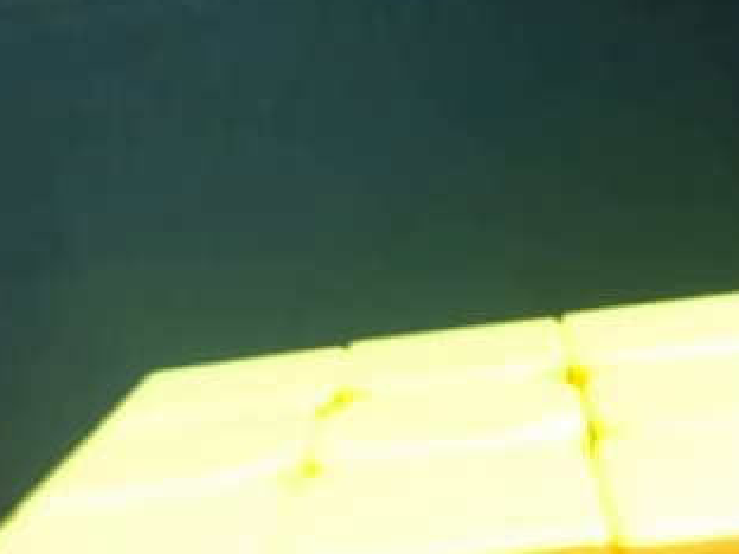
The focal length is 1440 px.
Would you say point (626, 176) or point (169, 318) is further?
point (626, 176)

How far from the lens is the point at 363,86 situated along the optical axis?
1.543 ft

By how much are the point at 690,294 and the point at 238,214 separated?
0.141 meters

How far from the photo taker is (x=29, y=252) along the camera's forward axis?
415 millimetres

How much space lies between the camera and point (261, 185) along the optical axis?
44.1 centimetres

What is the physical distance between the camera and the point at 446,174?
1.490ft

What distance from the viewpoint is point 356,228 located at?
0.437m

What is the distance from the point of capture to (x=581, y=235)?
448 mm

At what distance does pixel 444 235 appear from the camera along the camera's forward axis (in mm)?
440

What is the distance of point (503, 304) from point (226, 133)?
0.102 m

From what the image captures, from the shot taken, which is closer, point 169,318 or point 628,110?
point 169,318

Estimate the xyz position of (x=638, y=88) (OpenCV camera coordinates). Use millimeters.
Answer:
(91, -64, 488)

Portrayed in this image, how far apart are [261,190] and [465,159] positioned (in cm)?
6.7

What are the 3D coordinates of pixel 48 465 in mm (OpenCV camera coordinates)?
(-83, 49, 379)

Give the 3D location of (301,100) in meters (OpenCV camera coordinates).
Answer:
(-0.021, -0.056, 0.462)

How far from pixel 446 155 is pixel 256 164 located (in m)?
0.061

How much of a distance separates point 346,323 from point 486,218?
0.199 ft

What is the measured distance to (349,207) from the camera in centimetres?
44.1

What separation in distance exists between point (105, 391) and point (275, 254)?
67mm

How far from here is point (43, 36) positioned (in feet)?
1.513
